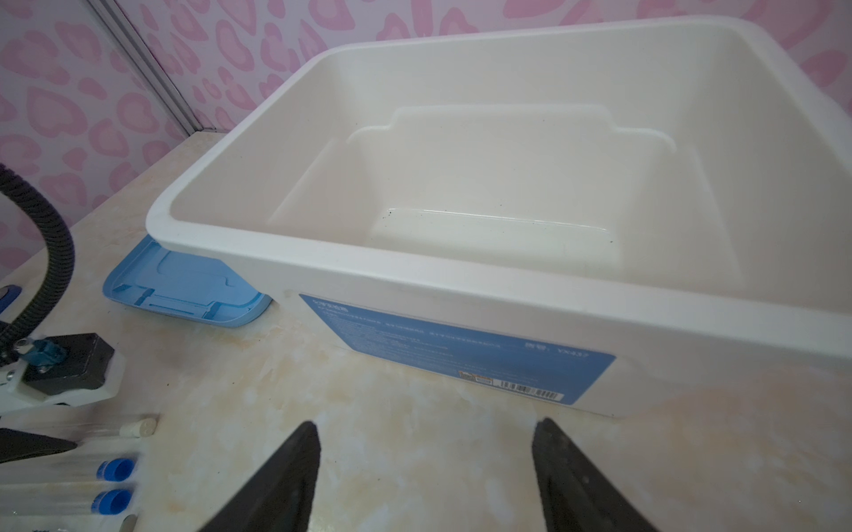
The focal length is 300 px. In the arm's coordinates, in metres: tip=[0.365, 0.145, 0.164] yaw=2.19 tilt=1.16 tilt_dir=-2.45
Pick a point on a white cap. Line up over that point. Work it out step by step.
White cap: at (140, 429)
Spot straight below the gripper: (457, 488)
Offset right in the image: about -0.284 m
Offset up in the image: about 0.046 m
Image right, in the arm's axes = (cos(yaw), sin(yaw)) = (cos(2.19), sin(2.19)) = (-0.580, 0.814)
Image up, in the arm's axes = (-sin(yaw), cos(yaw)) = (-0.814, -0.580)
Move = offset right * image right + offset up * image up = -0.284 * (-0.580, 0.814) + 0.046 * (-0.814, -0.580) = (0.127, -0.258) m
Goal = tip + move = (0.365, 0.145) + (0.127, -0.258) = (0.492, -0.113) m
Length of the move = sqrt(0.127^2 + (-0.258)^2) = 0.288 m
Lined up before moving (within 0.02 m)? 0.288 >= 0.02, so no
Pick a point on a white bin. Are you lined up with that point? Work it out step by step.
White bin: at (587, 191)
Spot straight below the gripper: (457, 488)
Offset right in the image: about 0.153 m
Offset up in the image: about 0.223 m
Image right, in the arm's axes = (cos(yaw), sin(yaw)) = (cos(2.19), sin(2.19)) = (-0.580, 0.814)
Image up, in the arm's axes = (-sin(yaw), cos(yaw)) = (-0.814, -0.580)
Move = offset right * image right + offset up * image up = 0.153 * (-0.580, 0.814) + 0.223 * (-0.814, -0.580) = (-0.270, -0.005) m
Goal = tip + move = (0.365, 0.145) + (-0.270, -0.005) = (0.095, 0.140) m
Length of the move = sqrt((-0.270)^2 + (-0.005)^2) = 0.270 m
Lined up (within 0.02 m)? 0.270 >= 0.02, so no
